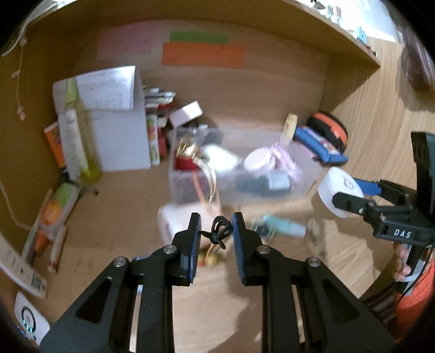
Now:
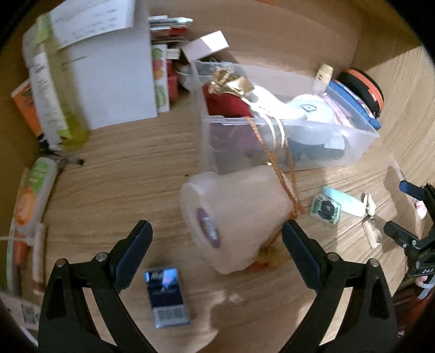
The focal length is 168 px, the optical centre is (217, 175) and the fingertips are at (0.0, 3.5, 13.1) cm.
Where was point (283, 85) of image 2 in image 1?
[247, 140]
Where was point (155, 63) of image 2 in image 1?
[150, 129]
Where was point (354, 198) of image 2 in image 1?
[297, 222]
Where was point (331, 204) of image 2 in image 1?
[267, 226]
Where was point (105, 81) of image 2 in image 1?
[115, 138]
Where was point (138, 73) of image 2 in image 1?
[137, 136]
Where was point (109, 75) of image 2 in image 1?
[118, 135]
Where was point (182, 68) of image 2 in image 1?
[169, 131]
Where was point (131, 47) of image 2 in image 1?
[133, 117]
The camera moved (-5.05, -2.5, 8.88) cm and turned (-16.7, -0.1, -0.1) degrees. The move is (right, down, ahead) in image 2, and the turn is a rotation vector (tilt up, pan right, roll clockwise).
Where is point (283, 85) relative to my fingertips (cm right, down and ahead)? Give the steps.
Same point in image 1: (247, 140)
Lens distortion: too large to triangulate
Estimated depth ≈ 24.6 cm
Right of the camera ≈ 11.7 cm
Down from the camera ≈ -15.9 cm
Offset = (right, down, depth) - fingertips = (11.7, -15.9, 24.6) - (0.0, 3.5, 13.1) = (11.7, -19.4, 11.5) cm
Would closing now pinch that exact spot? no
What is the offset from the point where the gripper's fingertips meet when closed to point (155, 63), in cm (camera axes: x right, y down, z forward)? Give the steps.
Same point in image 1: (150, 129)
Lens distortion: too large to triangulate
Estimated depth ≈ 18.1 cm
Right of the camera ≈ -8.5 cm
Down from the camera ≈ -15.5 cm
Offset = (right, down, depth) - fingertips = (-8.5, -15.5, 18.1) - (0.0, 3.5, 13.1) = (-8.5, -19.0, 5.0) cm
Would closing now pinch that exact spot? no
